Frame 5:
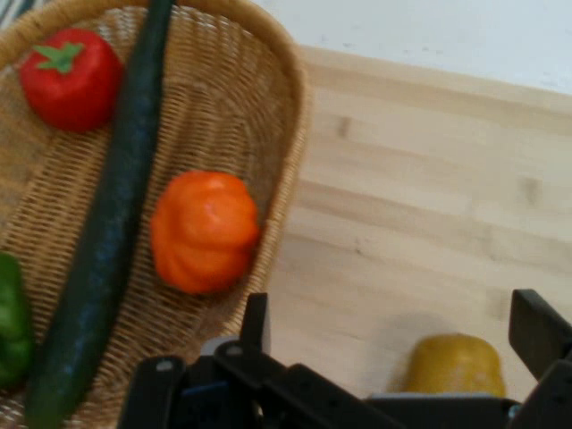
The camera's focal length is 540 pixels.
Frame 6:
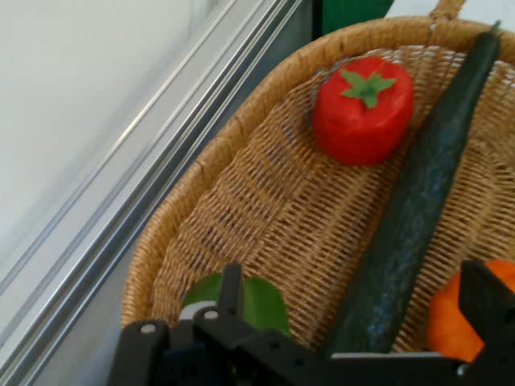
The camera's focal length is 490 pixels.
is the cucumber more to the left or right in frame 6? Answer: Right
